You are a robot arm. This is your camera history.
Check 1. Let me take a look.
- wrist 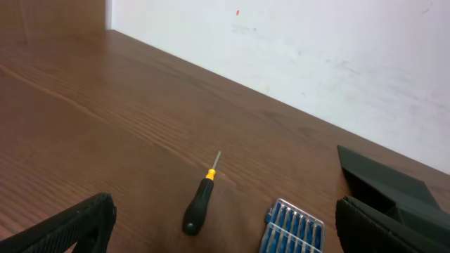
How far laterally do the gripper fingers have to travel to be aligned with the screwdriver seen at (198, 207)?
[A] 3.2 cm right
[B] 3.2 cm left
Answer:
[B] 3.2 cm left
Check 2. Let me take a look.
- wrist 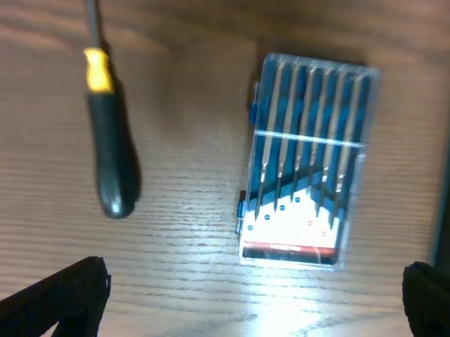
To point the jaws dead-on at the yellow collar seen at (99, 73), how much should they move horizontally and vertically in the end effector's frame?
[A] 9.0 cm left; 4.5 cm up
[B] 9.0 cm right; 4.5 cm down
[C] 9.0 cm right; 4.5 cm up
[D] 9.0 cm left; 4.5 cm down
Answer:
[A] 9.0 cm left; 4.5 cm up
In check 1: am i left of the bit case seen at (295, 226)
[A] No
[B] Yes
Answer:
[B] Yes
